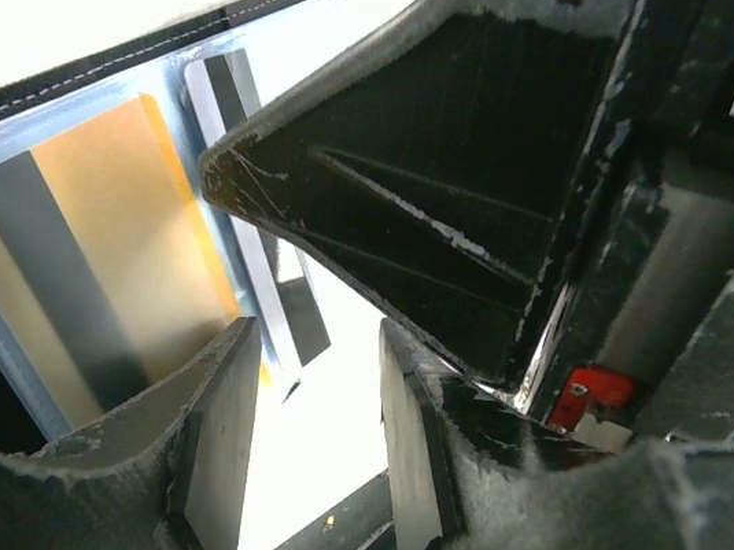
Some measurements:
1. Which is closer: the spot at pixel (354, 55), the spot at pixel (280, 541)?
the spot at pixel (354, 55)
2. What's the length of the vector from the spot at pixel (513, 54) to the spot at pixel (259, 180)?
5.5 cm
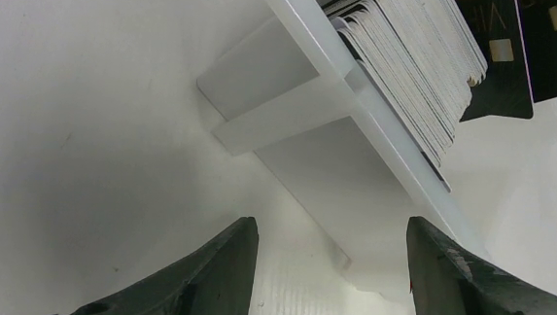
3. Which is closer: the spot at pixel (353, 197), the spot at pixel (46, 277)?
the spot at pixel (46, 277)
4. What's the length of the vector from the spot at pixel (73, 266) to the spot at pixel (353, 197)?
9.7 cm
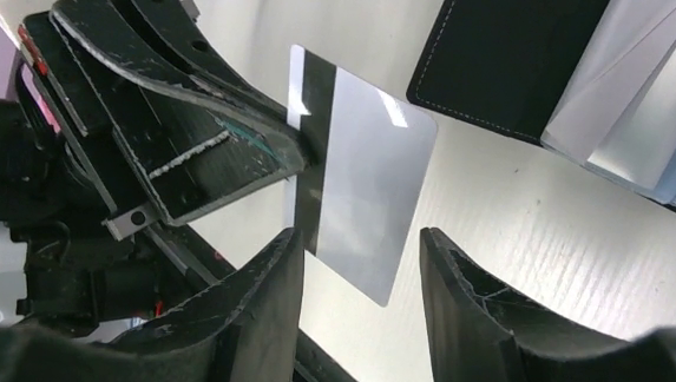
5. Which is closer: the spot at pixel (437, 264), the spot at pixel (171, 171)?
the spot at pixel (437, 264)
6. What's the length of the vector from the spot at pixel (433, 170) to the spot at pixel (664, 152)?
13.1 cm
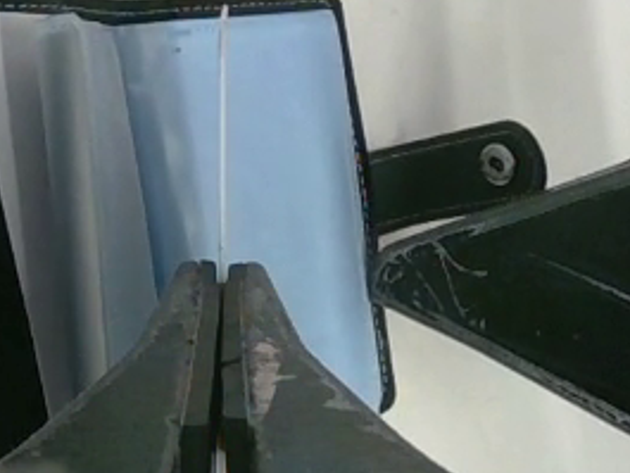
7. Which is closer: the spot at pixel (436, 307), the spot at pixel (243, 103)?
the spot at pixel (243, 103)
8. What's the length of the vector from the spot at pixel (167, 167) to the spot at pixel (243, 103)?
2.6 cm
